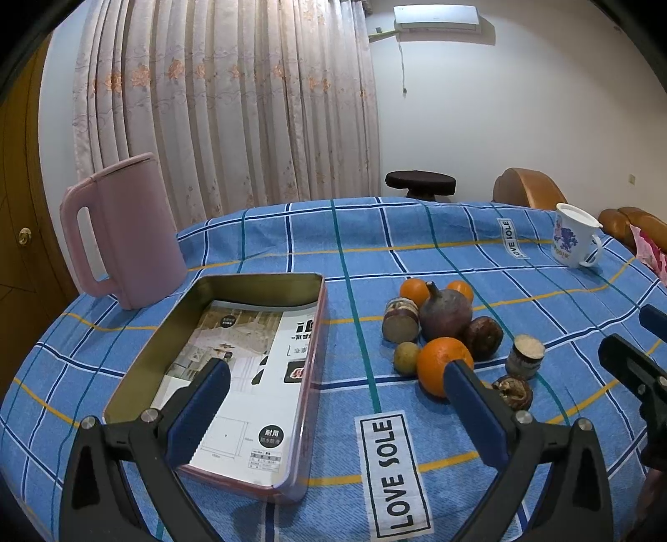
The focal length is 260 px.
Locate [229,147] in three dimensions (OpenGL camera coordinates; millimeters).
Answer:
(-514, 674, -1024)

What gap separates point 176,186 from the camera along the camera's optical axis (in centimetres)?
84.6

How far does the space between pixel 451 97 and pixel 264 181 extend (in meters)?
2.043

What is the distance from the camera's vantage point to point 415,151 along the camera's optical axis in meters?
2.248

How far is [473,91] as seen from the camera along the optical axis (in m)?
1.673

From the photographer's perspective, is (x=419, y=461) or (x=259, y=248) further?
(x=259, y=248)

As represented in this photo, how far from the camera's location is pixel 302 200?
1.554 metres

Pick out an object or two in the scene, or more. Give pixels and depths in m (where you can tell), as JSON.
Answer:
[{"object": "big purple fruit", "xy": [445, 314], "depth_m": 0.204}, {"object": "open pink tin", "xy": [309, 359], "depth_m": 0.165}, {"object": "small yellow-green fruit", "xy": [407, 357], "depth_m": 0.192}, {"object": "pink jug", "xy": [125, 233], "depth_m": 0.257}, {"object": "white mug", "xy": [573, 237]}]

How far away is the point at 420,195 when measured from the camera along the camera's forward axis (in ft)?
6.517

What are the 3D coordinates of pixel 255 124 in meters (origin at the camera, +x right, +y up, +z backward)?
(-0.415, 0.837, -1.081)

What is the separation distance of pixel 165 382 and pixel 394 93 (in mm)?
2794

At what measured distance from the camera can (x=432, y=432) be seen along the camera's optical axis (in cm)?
15.0

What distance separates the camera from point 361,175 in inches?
85.58

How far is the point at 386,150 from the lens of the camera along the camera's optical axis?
2334mm

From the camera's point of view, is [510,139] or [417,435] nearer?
[417,435]

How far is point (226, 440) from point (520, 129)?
295.9 centimetres

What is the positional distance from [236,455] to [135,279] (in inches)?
11.51

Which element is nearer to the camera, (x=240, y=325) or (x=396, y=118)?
(x=240, y=325)
